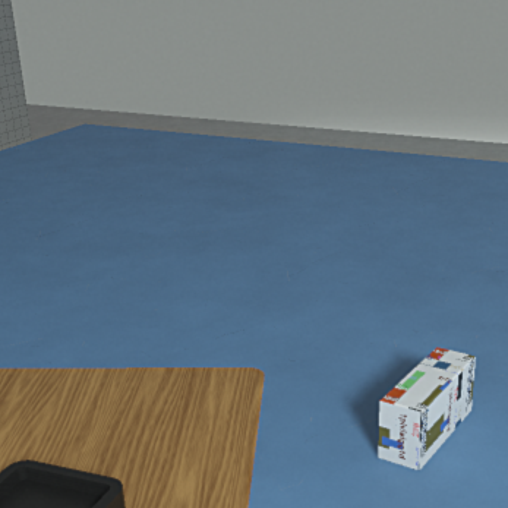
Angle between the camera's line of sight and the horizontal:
20°
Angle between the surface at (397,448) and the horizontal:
90°
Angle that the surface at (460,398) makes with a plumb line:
0°
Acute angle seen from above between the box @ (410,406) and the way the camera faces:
35°
